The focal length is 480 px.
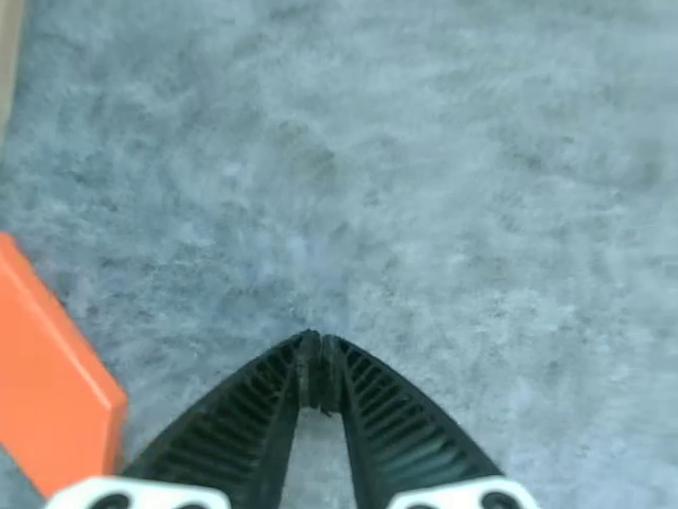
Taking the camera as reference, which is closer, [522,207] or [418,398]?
[418,398]

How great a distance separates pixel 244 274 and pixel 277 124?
39mm

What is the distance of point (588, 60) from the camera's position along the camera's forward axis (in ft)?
0.422

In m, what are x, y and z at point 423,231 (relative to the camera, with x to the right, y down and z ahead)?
(0.019, -0.006, 0.127)

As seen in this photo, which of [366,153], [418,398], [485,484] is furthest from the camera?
[366,153]

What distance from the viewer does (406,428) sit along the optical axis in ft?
0.299

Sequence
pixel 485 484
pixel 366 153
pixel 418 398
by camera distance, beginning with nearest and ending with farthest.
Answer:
pixel 485 484 → pixel 418 398 → pixel 366 153

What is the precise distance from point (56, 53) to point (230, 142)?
0.044m

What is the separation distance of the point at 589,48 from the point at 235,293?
0.373ft

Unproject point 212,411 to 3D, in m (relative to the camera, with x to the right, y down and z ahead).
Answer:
(-0.027, 0.030, 0.092)

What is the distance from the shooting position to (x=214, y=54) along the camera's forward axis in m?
0.116

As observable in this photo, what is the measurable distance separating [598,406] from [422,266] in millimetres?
65

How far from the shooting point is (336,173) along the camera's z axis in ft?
0.403

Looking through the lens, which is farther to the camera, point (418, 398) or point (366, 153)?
point (366, 153)

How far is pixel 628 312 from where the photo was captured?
13.5 cm

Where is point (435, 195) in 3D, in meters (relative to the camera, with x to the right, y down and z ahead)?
(0.022, -0.016, 0.126)

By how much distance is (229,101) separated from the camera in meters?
0.118

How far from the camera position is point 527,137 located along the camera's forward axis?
0.128 metres

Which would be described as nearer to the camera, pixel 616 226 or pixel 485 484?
pixel 485 484

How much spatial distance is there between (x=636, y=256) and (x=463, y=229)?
0.050 meters

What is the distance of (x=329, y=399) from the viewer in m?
0.113

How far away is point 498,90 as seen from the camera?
4.96 inches
